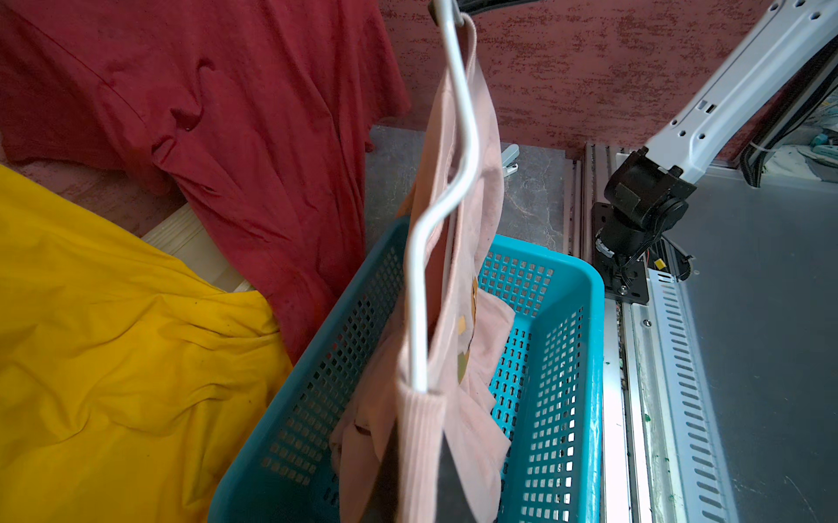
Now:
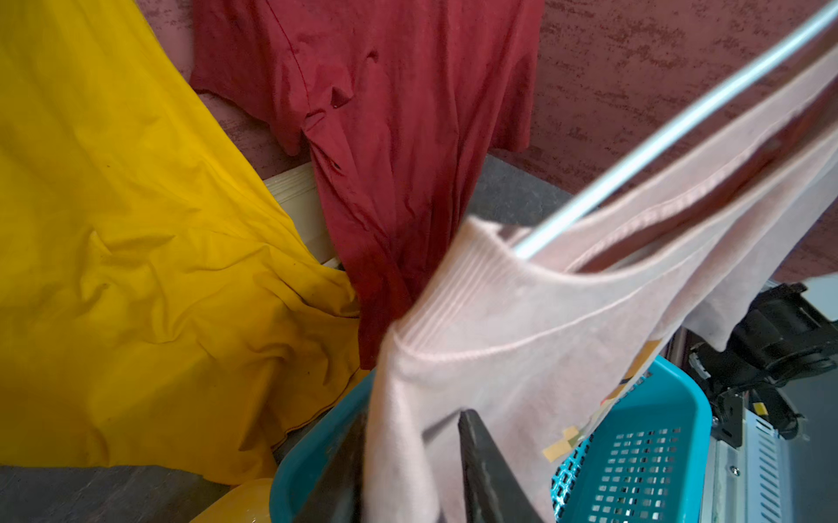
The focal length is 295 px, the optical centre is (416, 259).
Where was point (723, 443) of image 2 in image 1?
[635, 305]
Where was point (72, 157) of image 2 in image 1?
out of view
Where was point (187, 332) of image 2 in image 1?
[95, 415]
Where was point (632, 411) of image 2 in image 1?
[552, 308]
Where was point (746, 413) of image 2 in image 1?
[649, 272]
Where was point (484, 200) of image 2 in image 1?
[390, 172]
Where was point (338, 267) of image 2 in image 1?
[249, 289]
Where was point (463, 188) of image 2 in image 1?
[355, 167]
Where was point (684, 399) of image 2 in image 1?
[581, 280]
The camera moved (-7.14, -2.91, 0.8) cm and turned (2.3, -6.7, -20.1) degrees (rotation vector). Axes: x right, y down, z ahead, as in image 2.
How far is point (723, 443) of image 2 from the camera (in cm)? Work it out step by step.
Match in image 1: (635, 305)
Lens distortion: small, but non-square pixels can throw off triangulation
Estimated depth ≈ 37.2 cm
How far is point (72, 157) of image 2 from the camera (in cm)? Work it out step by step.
Match in image 1: out of view, so can't triangulate
Estimated depth ≈ 24.7 cm
